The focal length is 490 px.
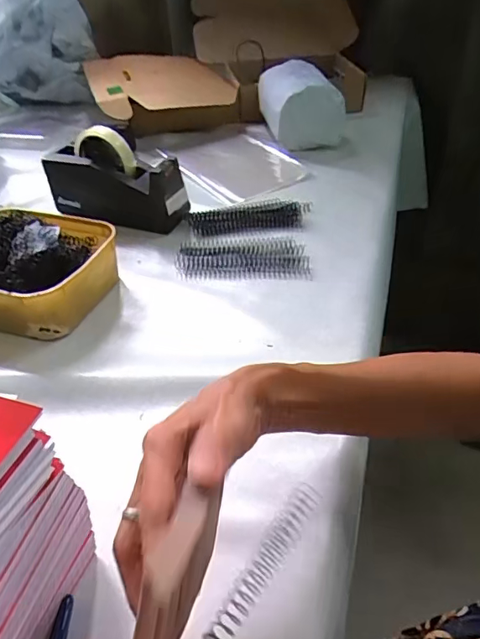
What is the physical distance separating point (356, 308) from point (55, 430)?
0.345m

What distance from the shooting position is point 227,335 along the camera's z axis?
0.530 m

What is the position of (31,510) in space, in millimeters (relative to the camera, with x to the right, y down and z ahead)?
(-122, 112, 284)

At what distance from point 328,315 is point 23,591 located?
0.386 metres

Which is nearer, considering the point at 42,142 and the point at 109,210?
the point at 109,210

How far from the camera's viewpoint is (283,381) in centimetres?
33.6

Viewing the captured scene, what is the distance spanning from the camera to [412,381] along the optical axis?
36.8cm

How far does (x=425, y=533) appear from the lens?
136.5 centimetres

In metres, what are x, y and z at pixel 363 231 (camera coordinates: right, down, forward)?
(0.180, -0.128, 0.709)

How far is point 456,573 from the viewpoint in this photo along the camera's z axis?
1.352m

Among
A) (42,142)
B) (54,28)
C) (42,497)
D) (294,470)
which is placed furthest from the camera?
(54,28)

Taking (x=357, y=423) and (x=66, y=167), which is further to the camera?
(x=66, y=167)

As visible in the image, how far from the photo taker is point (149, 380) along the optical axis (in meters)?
0.483

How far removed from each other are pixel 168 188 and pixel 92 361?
0.296 metres

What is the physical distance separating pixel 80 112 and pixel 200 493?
1148 mm

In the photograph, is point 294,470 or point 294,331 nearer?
point 294,470

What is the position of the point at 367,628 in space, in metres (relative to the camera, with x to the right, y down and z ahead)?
(0.351, 0.849, 1.334)

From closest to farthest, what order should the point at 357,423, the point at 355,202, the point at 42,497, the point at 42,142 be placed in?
the point at 42,497
the point at 357,423
the point at 355,202
the point at 42,142

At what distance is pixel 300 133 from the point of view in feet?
3.178

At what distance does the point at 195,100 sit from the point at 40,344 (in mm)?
775

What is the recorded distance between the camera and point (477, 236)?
132.1 cm

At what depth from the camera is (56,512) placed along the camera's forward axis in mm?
311

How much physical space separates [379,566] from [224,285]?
44.64 inches
